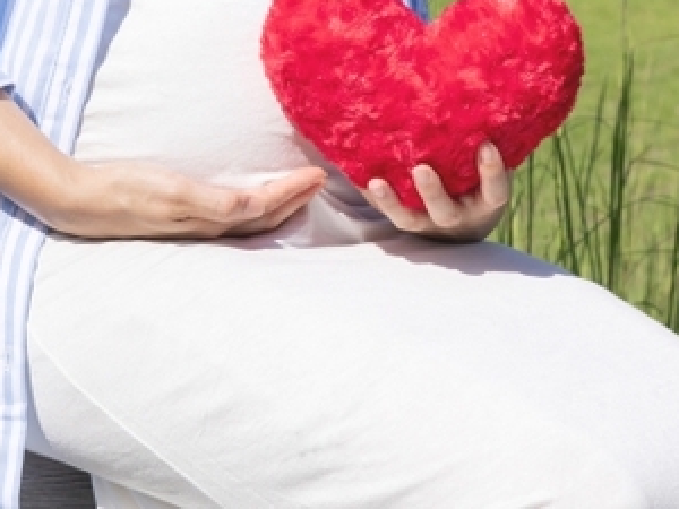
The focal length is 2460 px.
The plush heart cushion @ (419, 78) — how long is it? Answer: Best guess, 20 cm.
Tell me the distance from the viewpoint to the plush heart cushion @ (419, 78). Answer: The plush heart cushion @ (419, 78) sits about 157 cm away.
